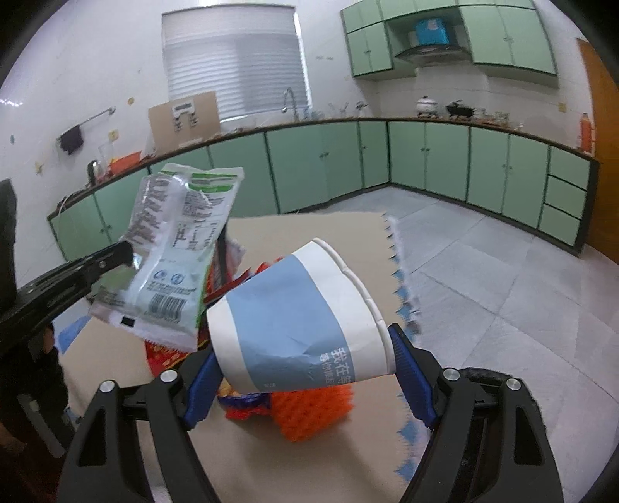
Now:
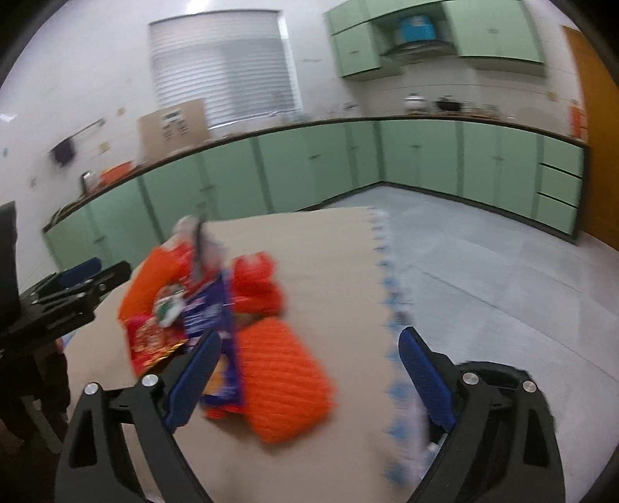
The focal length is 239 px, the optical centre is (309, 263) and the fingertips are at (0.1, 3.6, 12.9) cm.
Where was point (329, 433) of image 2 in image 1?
[343, 434]
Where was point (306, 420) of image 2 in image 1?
[323, 420]
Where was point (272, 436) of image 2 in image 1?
[292, 435]
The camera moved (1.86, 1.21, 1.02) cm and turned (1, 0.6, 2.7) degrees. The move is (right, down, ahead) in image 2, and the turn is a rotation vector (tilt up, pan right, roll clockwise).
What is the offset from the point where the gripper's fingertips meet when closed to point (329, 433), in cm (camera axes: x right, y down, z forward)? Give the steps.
In image 1: (343, 434)
Lens distortion: too large to triangulate
Depth by eye ≈ 14.8 cm
Right of the camera ≈ 1.5 cm
Down from the camera ≈ 13.0 cm
Offset = (right, down, depth) - fingertips = (1.5, 13.0, 14.8) - (0.1, 3.6, 12.9) = (1.4, 9.4, 1.9) cm
Is that point where the fingertips would close? no
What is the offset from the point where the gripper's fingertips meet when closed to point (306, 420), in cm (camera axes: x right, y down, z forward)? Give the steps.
In image 1: (323, 420)
Lens distortion: too large to triangulate
Depth by eye ≈ 14.6 cm
Right of the camera ≈ -0.2 cm
Down from the camera ≈ 11.4 cm
Offset = (right, down, depth) - fingertips = (-0.2, 11.4, 14.6) - (0.1, 3.6, 12.9) = (-0.3, 7.8, 1.7) cm
Is that point where the fingertips would close? no
